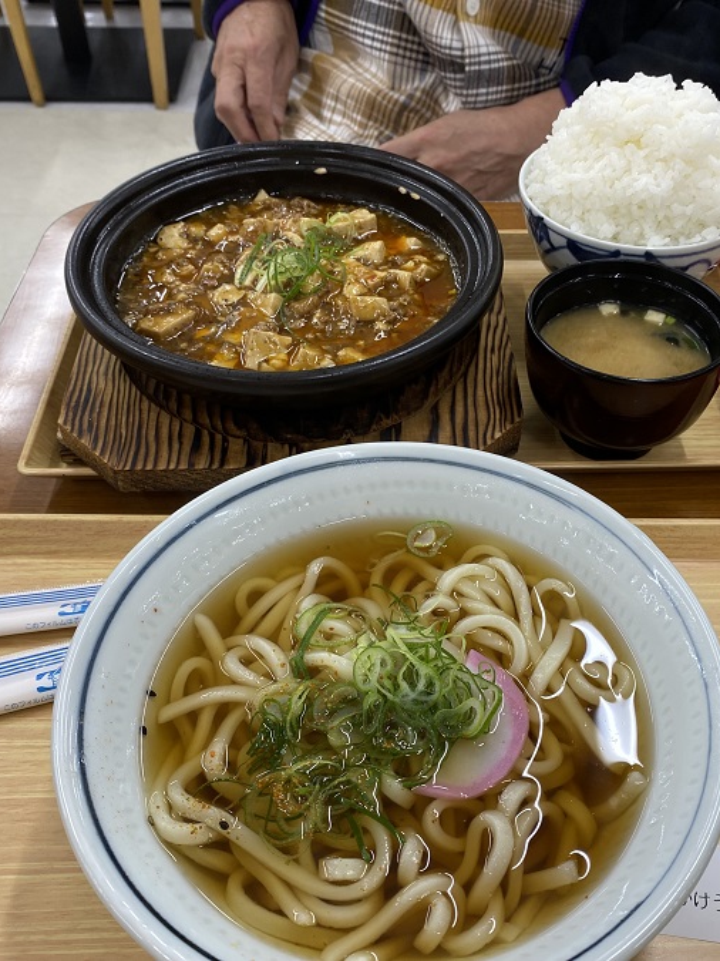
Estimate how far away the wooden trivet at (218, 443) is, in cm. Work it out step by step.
Edges: (57, 423), (518, 376)
Actual size: about 24.6 cm
Size in pixels = sqrt((518 - 57)^2 + (423 - 376)^2) = 463 px
Focal length: about 940 px
Distance from the camera = focal length * actual size / size in pixels = 940 * 24.6 / 463 = 49.9 cm
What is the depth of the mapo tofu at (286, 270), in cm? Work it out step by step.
Edges: (130, 261), (449, 310)
Actual size: about 20.1 cm
Size in pixels = sqrt((449 - 130)^2 + (310 - 261)^2) = 323 px
Distance from the camera = focal length * actual size / size in pixels = 940 * 20.1 / 323 = 58.5 cm
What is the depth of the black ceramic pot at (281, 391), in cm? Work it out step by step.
Edges: (63, 276), (503, 276)
Actual size: about 24.7 cm
Size in pixels = 503 - 63 = 440 px
Distance from the camera = focal length * actual size / size in pixels = 940 * 24.7 / 440 = 52.8 cm
